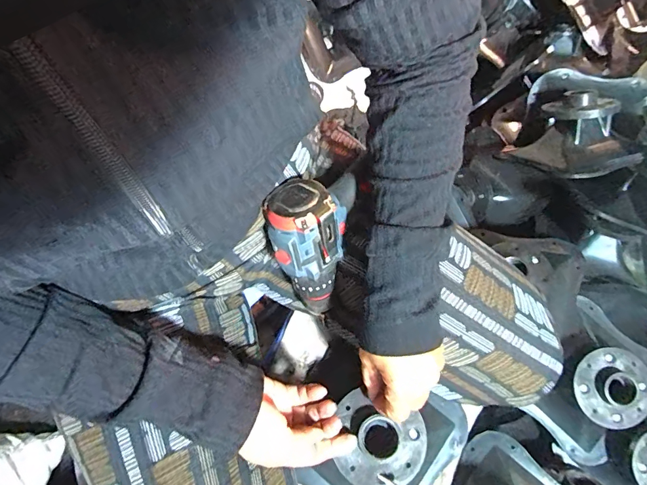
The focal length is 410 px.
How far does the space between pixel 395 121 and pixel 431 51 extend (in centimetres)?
5.7

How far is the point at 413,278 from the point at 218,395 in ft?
0.624

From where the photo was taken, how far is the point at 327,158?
1.457 ft

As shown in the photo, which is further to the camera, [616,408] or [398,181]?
[616,408]

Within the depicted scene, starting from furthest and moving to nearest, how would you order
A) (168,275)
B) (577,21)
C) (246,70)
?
(577,21) > (168,275) > (246,70)

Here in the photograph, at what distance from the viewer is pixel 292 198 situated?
0.357 metres

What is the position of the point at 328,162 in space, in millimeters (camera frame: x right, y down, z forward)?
(6, -87, 443)

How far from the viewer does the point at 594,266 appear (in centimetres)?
61.9

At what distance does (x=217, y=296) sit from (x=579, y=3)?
0.933 meters

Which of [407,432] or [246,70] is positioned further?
[407,432]

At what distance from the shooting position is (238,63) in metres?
0.215

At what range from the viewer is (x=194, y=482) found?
352mm

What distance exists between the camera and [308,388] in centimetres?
41.4

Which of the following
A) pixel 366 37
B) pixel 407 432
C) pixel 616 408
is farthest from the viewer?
pixel 616 408

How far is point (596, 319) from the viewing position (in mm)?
591

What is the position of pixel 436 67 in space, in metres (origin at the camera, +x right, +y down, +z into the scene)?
(0.086, -0.133, 0.309)

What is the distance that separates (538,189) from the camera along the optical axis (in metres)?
0.680

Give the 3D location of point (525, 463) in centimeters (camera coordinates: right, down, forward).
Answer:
(25.5, 27.9, 51.4)

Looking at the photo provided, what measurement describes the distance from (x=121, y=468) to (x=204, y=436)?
89 mm

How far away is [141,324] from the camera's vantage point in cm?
35.7

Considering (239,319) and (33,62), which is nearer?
(33,62)

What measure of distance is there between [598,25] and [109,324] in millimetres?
1038

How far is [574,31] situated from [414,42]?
0.758 meters
